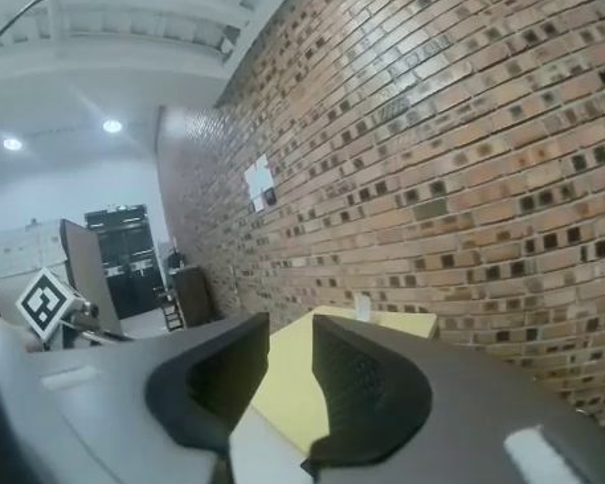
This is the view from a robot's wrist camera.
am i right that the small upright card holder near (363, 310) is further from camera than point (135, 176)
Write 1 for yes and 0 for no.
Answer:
0
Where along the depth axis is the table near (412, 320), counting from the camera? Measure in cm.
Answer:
Somewhere near 68.5 cm.
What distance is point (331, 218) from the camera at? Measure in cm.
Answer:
The depth is 91.0 cm.
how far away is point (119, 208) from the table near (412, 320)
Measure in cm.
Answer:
They're about 651.2 cm apart.
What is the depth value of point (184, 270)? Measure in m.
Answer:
Its depth is about 2.595 m.
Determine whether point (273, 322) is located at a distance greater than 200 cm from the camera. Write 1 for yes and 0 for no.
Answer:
0
